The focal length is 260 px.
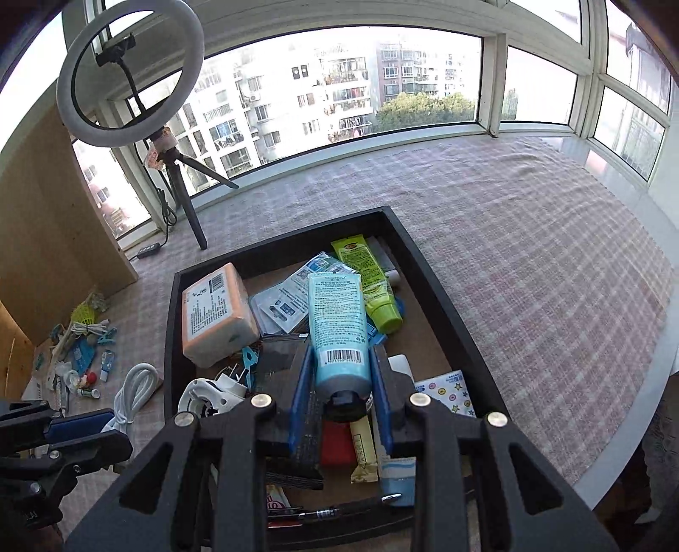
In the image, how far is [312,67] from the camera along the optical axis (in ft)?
1.300

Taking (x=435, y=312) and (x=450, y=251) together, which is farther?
(x=450, y=251)

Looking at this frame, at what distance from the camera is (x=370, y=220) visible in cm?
34.7

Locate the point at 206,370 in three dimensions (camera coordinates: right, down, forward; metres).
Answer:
(-0.163, 0.108, 0.277)

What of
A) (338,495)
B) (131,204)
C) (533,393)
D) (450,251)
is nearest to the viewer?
(338,495)

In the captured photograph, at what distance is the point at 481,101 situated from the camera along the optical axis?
53.2 centimetres

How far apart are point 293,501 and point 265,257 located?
0.972ft

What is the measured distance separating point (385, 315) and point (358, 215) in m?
0.151

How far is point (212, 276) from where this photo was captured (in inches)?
12.12

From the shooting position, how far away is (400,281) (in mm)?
308

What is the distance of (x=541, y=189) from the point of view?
421mm

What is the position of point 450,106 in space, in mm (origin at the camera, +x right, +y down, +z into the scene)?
(298, -478, 544)

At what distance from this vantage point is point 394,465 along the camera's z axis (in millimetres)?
176

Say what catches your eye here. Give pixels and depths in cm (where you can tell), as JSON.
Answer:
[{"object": "ring-light tripod", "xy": [183, 197]}, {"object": "checked cloth", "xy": [531, 255], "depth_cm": 32.3}, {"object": "light-blue plastic tube", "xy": [338, 336], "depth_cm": 11.8}]

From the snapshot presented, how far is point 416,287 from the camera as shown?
30.0cm

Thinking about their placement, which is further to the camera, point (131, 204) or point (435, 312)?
point (131, 204)

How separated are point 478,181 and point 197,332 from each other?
0.538 m

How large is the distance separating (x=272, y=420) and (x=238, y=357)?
0.744 feet
